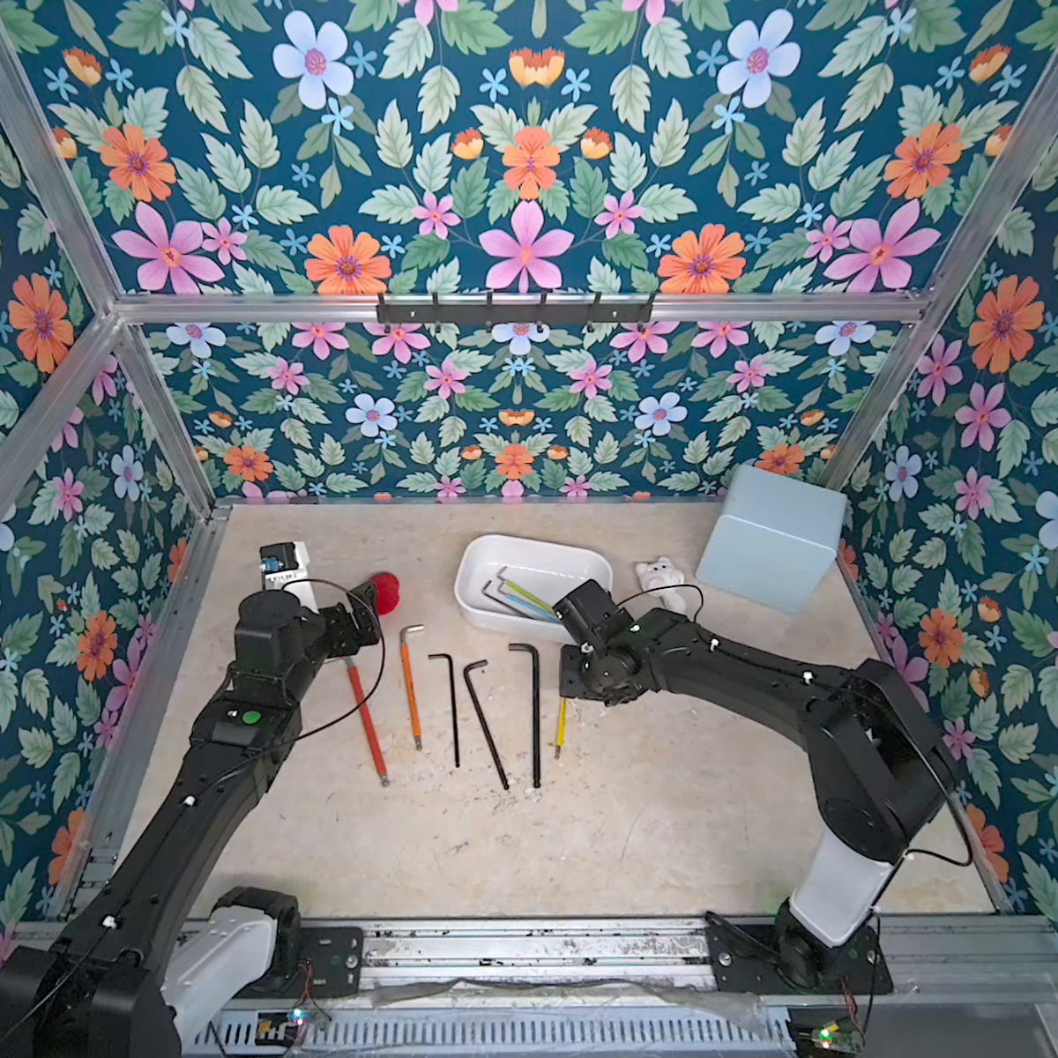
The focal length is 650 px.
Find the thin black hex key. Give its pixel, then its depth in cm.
(430, 655), 101.7 cm
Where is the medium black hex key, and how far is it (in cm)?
(483, 718), 95.2 cm
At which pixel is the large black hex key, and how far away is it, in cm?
(538, 753), 91.2 cm
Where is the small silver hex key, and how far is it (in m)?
(484, 590), 1.096 m
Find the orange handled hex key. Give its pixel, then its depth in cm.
(413, 627), 105.0 cm
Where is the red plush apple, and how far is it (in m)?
(384, 584), 1.096 m
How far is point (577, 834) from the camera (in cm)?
85.2
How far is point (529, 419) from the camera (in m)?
1.134
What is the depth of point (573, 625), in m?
0.758
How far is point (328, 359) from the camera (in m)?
1.030
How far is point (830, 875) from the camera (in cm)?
58.3
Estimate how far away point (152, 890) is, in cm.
44.8
